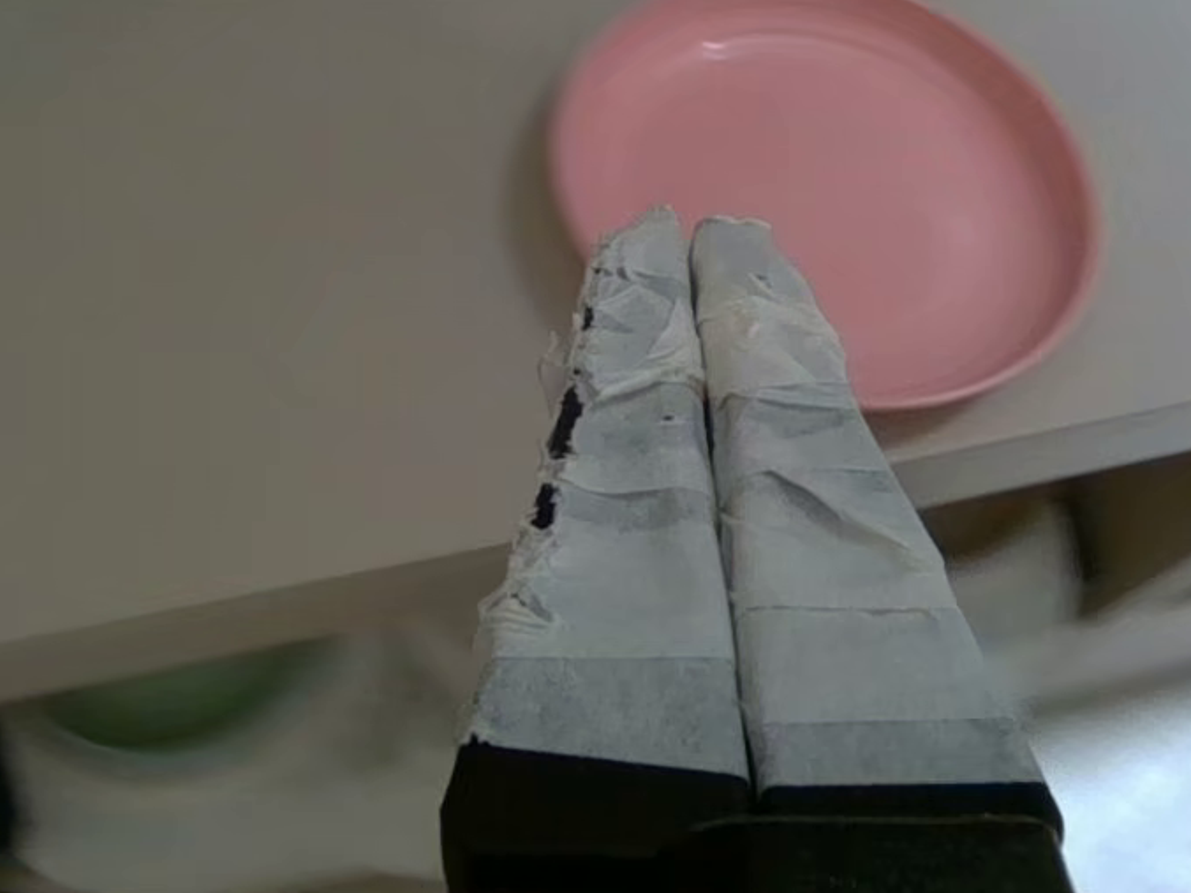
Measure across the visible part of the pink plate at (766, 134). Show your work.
Real size ≈ 19.8 cm
Opposite edges: (595, 40), (1080, 307)
Size in pixels = sqrt((1080 - 595)^2 + (307 - 40)^2) = 554 px
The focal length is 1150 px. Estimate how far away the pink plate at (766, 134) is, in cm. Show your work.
Distance = focal length * real size / size in pixels = 1150 * 19.8 / 554 = 41.1 cm
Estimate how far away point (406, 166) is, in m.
0.419
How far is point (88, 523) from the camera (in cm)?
33.9
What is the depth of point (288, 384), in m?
0.369
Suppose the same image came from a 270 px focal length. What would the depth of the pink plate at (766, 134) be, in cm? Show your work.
Distance = focal length * real size / size in pixels = 270 * 19.8 / 554 = 9.6 cm
